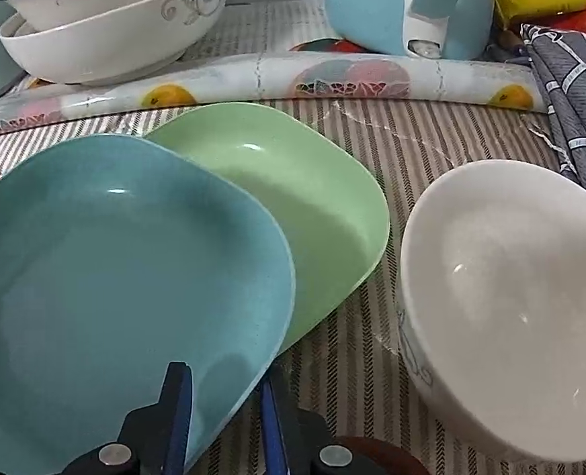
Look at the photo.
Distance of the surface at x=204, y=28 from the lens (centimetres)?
27.7 cm.
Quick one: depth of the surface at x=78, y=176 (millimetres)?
167 mm.
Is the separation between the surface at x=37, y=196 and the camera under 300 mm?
Yes.
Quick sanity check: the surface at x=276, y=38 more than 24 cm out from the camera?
Yes.
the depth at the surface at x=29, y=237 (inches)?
6.2 in.
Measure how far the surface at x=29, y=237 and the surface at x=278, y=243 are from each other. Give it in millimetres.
113 mm.
